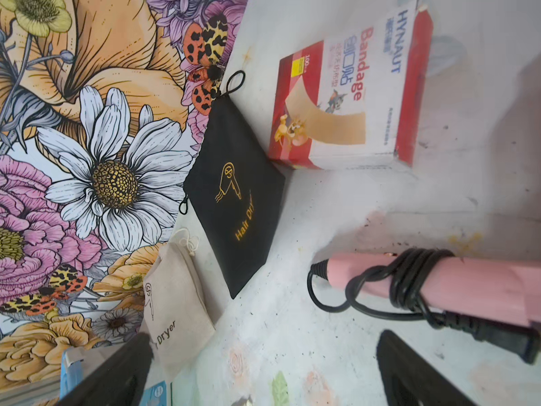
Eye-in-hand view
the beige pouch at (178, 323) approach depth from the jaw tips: 19.7cm
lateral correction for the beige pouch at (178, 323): left
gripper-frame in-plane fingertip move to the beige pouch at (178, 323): 14.0cm to the left; 23.4cm down
